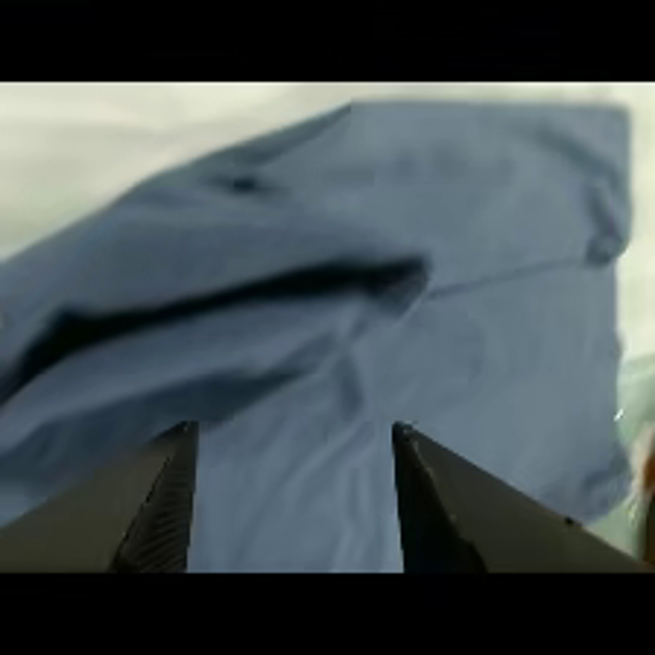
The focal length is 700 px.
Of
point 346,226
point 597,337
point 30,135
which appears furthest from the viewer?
point 597,337

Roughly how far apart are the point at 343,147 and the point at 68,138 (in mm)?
144

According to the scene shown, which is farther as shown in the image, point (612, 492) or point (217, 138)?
point (612, 492)

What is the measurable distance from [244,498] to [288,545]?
4.5cm

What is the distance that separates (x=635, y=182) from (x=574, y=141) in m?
0.105

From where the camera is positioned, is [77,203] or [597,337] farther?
[597,337]

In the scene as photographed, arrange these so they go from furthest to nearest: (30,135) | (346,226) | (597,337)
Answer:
(597,337) → (346,226) → (30,135)

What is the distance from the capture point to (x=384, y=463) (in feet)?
1.356

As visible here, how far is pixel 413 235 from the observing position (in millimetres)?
407

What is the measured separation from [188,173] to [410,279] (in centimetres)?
15.5

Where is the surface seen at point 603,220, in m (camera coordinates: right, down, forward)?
(0.236, -0.094, 0.555)

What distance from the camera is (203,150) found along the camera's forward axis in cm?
31.8

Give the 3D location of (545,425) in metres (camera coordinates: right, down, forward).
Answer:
(0.184, 0.066, 0.538)

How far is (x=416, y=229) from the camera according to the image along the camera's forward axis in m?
0.408

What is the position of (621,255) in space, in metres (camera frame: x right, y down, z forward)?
(0.263, -0.069, 0.585)

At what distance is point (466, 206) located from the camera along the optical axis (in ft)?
1.432

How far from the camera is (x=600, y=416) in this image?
0.598m

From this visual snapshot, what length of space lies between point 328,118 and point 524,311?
0.222 m

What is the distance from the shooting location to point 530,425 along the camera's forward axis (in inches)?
20.63

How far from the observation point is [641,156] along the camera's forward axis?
1.905 ft

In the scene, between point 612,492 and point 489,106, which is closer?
point 489,106

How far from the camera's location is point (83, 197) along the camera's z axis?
0.924 ft

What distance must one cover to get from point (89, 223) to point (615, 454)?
0.524 m
